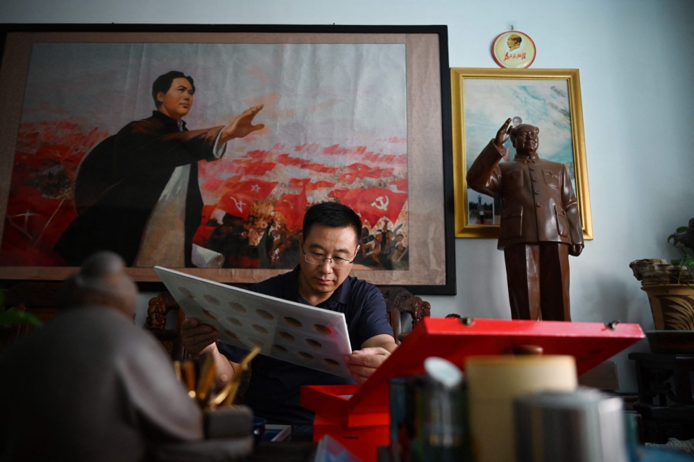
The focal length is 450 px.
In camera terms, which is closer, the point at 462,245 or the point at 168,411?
the point at 168,411

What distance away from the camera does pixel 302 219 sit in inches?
80.7

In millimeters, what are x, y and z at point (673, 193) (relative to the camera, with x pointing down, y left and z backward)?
(-175, -1528, -2096)

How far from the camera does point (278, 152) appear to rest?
2.12 metres

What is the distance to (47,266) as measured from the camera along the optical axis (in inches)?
79.0

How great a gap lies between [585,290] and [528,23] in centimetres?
134

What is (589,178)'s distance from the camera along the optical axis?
6.95 feet

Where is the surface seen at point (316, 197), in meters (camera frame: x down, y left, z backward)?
(-0.15, 0.14, -2.06)

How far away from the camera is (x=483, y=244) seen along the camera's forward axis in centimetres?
205

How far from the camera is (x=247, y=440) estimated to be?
0.38 m

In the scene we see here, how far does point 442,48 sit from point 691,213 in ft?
4.58

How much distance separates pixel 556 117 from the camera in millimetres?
2148

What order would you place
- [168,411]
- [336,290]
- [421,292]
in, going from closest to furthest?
[168,411]
[336,290]
[421,292]

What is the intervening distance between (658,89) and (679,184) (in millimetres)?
480

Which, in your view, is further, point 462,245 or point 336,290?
point 462,245

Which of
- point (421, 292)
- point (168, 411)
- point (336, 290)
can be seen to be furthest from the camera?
point (421, 292)

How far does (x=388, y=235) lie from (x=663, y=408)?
3.78 feet

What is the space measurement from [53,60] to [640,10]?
2962mm

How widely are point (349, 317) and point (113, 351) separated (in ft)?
3.54

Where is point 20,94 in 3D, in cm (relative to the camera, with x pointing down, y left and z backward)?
(-67, 160, -220)

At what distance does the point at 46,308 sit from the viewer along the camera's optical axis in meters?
1.91

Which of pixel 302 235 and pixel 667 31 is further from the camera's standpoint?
pixel 667 31

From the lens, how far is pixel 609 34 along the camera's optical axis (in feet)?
7.37
